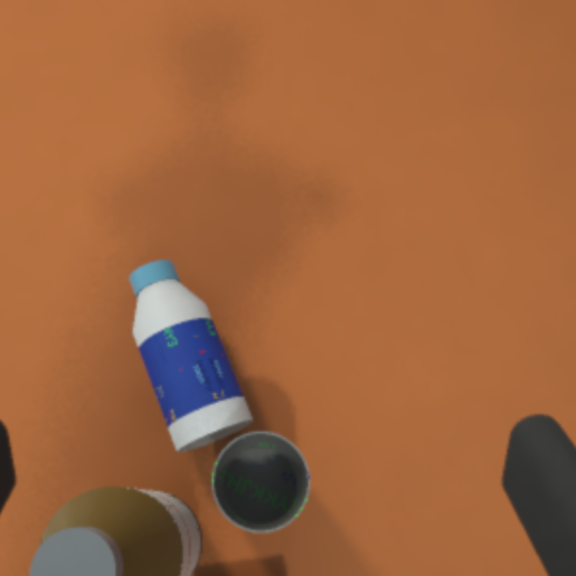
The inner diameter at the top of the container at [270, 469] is 4.9 cm.
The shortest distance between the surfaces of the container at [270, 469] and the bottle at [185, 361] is 1.1 cm.
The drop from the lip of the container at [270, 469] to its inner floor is 7.5 cm.
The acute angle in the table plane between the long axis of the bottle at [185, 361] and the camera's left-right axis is 67°.
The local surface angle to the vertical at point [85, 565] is 90°.
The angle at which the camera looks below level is 72°.
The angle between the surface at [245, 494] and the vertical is 90°.
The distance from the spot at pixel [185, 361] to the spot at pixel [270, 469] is 9.1 cm.
